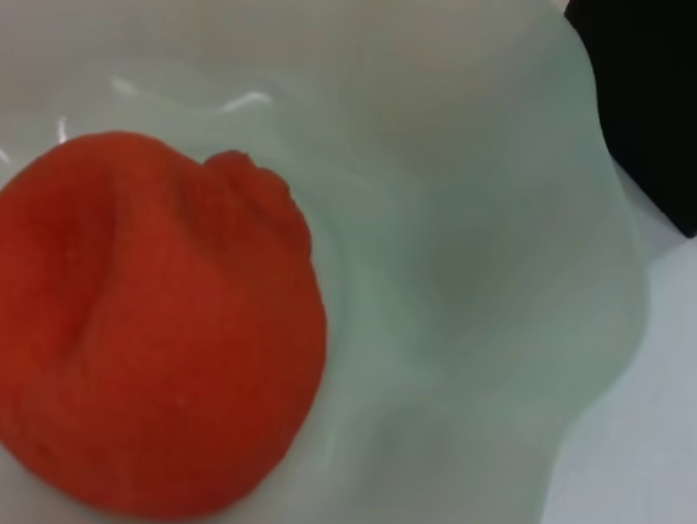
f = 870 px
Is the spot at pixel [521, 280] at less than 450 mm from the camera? Yes.
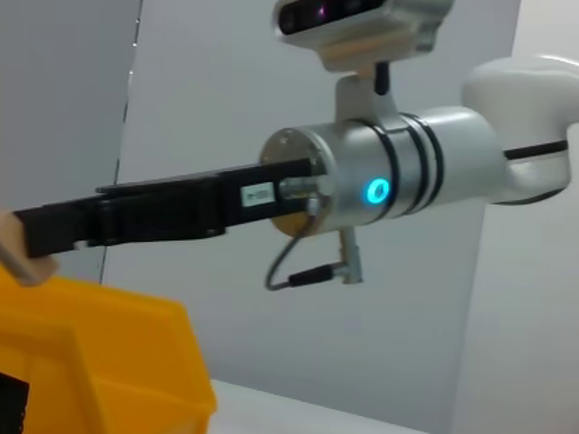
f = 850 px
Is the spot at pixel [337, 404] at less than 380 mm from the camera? No.
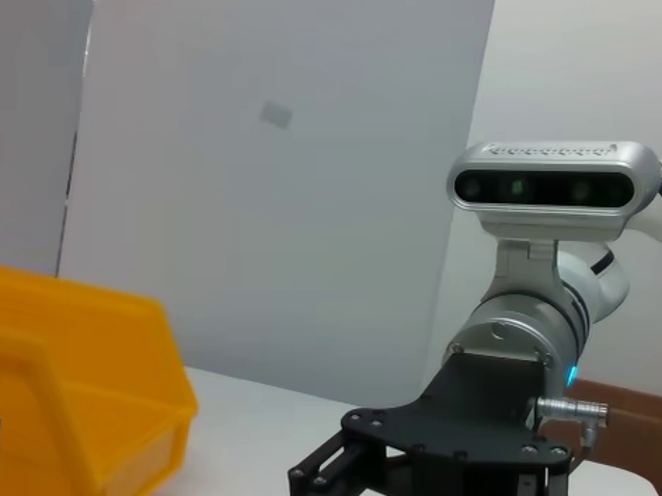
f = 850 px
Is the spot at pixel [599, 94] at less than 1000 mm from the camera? No.
